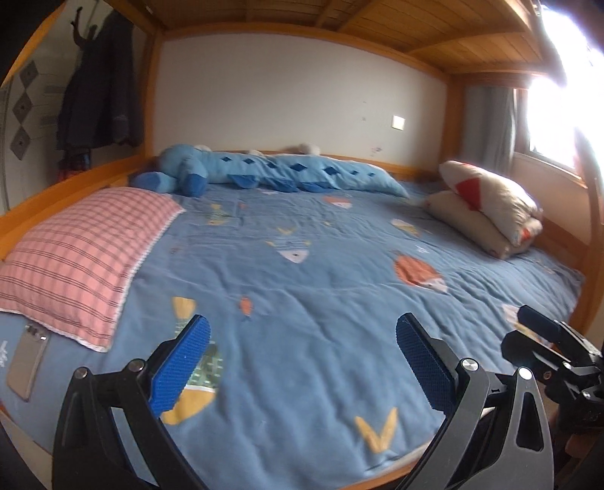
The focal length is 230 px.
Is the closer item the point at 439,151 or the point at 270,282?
the point at 270,282

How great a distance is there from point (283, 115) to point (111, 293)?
1.225 meters

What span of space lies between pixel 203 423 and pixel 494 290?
0.708m

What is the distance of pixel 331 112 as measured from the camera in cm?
120.1

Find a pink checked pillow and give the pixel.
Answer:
(79, 256)

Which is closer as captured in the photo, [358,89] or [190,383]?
[190,383]

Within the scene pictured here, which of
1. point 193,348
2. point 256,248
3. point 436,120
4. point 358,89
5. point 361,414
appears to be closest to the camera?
point 193,348

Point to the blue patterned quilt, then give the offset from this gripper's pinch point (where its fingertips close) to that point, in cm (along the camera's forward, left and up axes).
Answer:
(321, 286), offset (33.6, -3.7, -3.5)

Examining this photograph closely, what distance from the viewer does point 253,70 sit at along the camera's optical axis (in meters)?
0.983

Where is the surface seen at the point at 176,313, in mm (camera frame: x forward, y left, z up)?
(336, 212, -102)

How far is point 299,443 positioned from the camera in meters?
0.194

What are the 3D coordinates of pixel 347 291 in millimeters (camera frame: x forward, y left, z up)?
(460, -90, -79)

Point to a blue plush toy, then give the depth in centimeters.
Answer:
[272, 173], 111.7 centimeters

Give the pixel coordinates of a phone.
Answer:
[28, 361]

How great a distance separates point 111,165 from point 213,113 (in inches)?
24.91

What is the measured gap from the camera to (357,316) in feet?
1.279

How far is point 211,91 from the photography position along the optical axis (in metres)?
0.989

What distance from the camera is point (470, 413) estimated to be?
4.1cm

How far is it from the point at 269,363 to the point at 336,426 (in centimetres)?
12.7

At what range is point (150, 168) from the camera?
40.52 inches

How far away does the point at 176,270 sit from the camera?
0.442m
